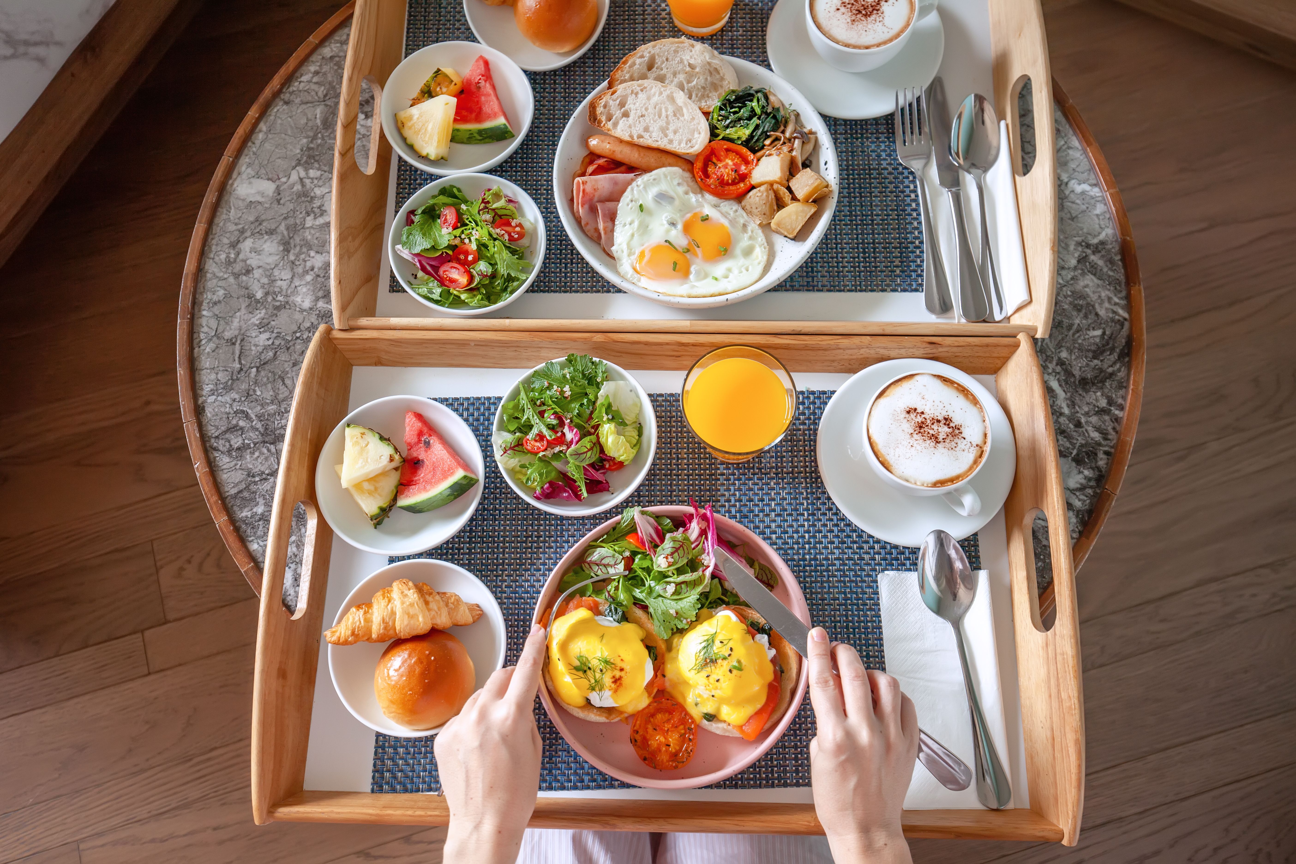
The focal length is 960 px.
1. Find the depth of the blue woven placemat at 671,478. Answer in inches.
It's roughly 27.7 inches from the lens.
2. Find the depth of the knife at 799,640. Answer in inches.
It's roughly 24.7 inches from the lens.
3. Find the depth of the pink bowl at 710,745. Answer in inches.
It's roughly 25.3 inches from the lens.
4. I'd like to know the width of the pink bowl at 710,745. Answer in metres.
That'd be about 0.187 metres.
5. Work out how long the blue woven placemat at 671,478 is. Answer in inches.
Roughly 17.8 inches at its longest.
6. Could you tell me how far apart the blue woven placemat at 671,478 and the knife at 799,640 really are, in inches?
Roughly 6.0 inches in a straight line.
